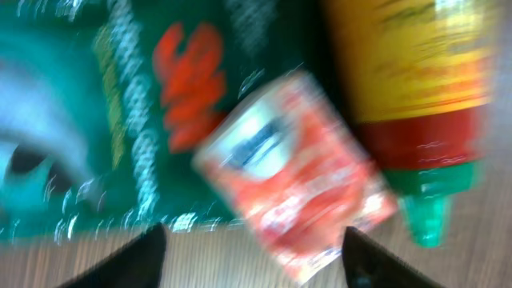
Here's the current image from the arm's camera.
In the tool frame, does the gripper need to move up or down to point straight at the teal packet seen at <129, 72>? up
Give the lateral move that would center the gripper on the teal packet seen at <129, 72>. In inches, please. left by 2.5 in
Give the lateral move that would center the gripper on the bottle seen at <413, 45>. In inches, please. right by 2.3 in
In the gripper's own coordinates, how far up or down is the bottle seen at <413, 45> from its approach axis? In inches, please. up by 2.5 in
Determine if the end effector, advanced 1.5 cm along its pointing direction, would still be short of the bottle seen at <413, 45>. yes
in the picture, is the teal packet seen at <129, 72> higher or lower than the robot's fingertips higher
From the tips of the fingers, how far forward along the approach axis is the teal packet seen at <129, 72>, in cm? approximately 6.1 cm
